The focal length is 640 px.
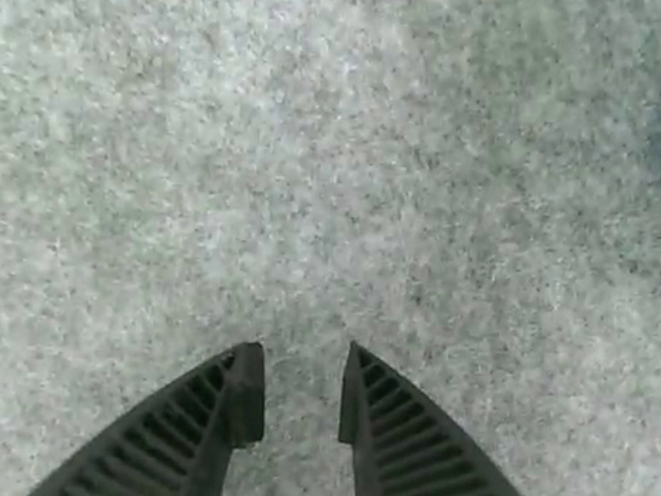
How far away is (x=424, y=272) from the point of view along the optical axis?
14.7cm

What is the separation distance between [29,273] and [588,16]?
142 mm

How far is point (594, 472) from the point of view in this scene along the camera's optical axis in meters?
0.152

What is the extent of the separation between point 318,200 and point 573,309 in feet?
0.217

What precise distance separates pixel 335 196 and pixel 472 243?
3.4cm

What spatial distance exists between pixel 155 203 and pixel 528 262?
0.086 m

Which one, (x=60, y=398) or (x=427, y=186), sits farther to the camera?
(x=427, y=186)

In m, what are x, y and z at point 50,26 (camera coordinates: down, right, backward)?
(-0.045, -0.057, -0.131)

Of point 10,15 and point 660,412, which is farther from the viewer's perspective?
point 660,412

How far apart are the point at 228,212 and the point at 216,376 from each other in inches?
1.42

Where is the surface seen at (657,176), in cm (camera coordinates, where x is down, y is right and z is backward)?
(-1.8, 8.0, -16.3)

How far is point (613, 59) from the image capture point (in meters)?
0.162

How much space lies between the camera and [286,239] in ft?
0.454

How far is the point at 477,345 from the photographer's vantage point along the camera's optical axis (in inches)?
5.83

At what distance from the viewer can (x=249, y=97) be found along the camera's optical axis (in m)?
0.140

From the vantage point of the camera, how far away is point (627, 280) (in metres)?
0.159

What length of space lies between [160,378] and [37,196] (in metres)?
0.044

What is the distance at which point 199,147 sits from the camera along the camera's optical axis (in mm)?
136

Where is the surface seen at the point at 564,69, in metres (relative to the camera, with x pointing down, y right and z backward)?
(-0.043, 0.056, -0.159)

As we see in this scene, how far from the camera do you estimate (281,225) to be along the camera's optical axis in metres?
0.139

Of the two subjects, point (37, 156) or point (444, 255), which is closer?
point (37, 156)
